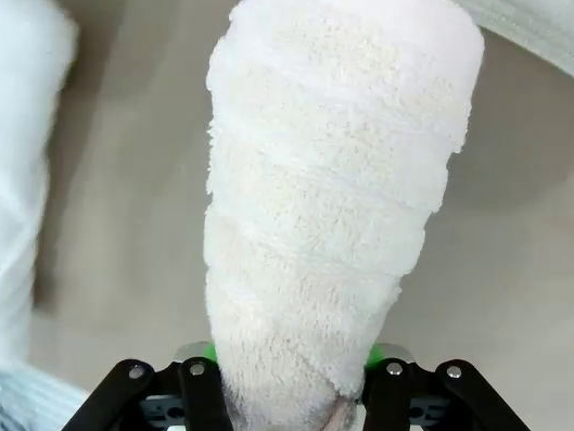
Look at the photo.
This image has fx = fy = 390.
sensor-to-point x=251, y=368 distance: 95 mm
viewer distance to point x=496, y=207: 184 mm
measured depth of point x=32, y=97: 142 mm
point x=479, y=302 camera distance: 205 mm
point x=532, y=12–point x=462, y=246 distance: 124 mm
